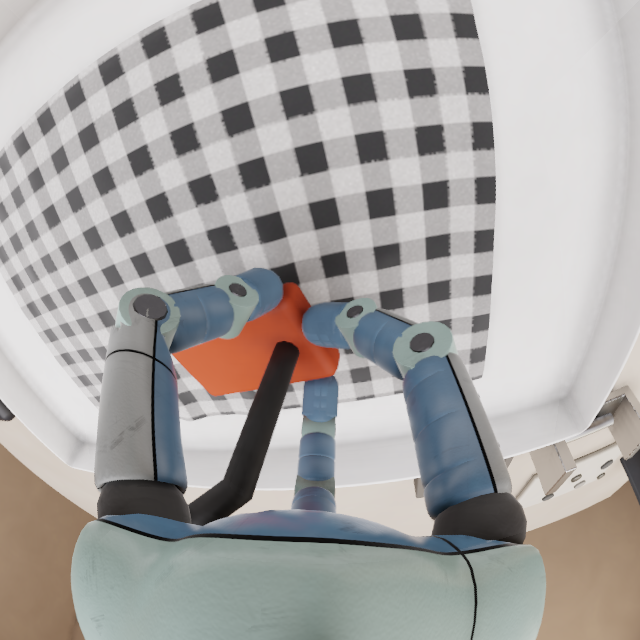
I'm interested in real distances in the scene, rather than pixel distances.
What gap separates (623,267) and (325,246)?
0.201 metres

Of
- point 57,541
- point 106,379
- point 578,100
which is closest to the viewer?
point 106,379

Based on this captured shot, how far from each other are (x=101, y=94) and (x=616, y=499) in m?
2.567

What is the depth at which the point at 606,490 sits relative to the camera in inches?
19.84

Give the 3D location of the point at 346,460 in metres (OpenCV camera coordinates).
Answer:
(0.022, 0.119, 0.243)

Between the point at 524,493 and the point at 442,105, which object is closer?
the point at 442,105

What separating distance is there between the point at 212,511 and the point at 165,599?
0.074 meters

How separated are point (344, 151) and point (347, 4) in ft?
0.238

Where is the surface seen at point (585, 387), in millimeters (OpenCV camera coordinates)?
(227, 58, 193)

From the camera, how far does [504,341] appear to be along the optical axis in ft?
0.630

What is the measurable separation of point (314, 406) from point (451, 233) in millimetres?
112

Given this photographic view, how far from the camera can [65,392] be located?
9.98 inches

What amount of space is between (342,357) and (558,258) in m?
0.156

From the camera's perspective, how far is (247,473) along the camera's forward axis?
0.091 metres

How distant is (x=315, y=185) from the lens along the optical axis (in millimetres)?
135

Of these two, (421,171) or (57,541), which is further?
(57,541)

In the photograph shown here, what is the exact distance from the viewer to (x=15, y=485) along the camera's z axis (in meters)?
1.120

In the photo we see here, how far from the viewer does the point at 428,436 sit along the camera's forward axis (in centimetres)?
6.0

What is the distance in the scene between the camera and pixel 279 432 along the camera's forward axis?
0.848 feet

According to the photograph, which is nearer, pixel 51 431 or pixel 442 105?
pixel 442 105

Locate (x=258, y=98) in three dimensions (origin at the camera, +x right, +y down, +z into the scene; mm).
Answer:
(-27, -98, 111)

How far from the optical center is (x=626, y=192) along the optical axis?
0.114 metres

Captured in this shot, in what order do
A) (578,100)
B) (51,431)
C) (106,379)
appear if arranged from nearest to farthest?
(106,379), (578,100), (51,431)
